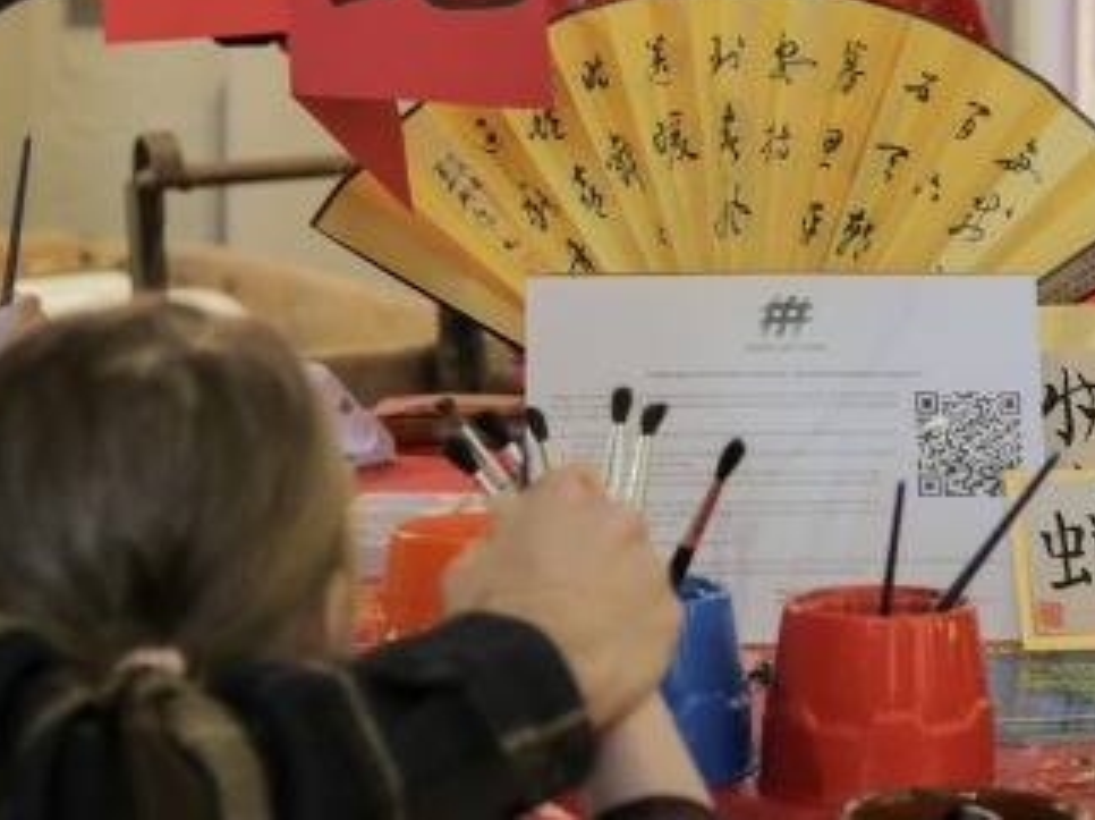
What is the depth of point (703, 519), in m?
3.440
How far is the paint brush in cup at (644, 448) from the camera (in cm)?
362.5
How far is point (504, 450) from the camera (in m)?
3.594
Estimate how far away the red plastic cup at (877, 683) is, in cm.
344.4
